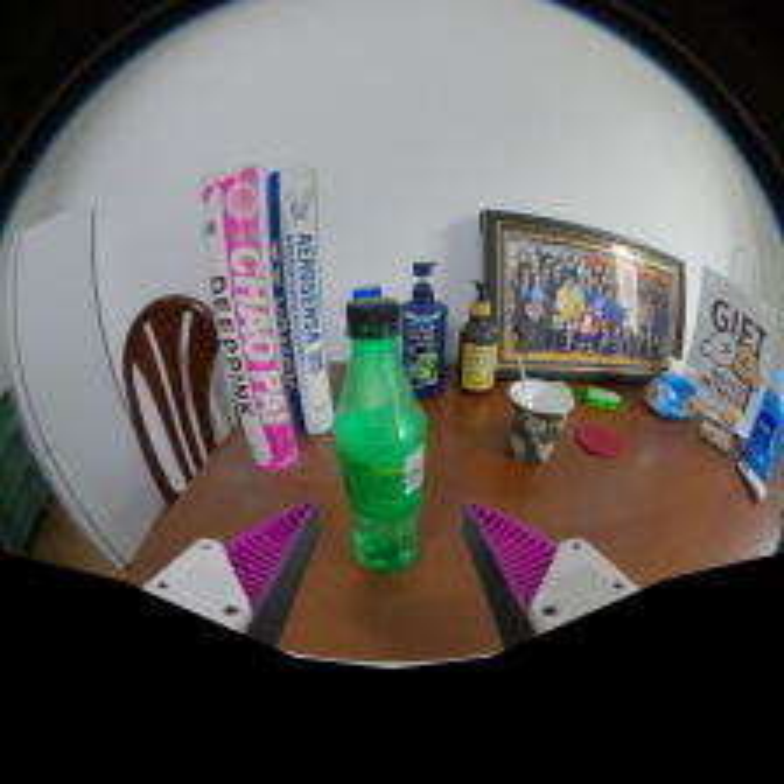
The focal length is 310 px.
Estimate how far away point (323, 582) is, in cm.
25.2
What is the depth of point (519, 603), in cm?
6.8
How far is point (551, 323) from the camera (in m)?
0.58
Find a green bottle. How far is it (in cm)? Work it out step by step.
Pixel: (379, 425)
Opposite edges: (337, 435), (425, 435)
Size in the image = 425 - 337 = 88 px
Actual size ≈ 5.5 cm
Depth = focal length * actual size / size in the image = 310 * 5.5 / 88 = 19.4 cm
